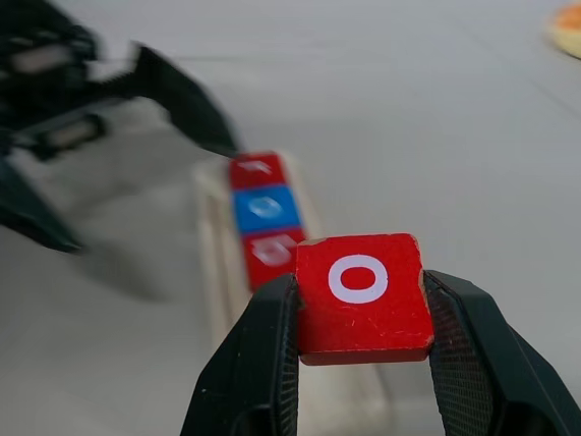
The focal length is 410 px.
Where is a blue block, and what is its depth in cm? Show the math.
Location: (268, 208)
Endpoints: (235, 213), (295, 205)
Apparent size = √((295 - 235)² + (213 - 205)²) = 61 px
Real size ≈ 3.1 cm
Depth = focal length · real size / apparent size = 410 · 3.1 / 61 = 20.8 cm
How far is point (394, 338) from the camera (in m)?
0.09
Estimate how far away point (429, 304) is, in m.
0.09
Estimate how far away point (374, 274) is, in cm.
9.6
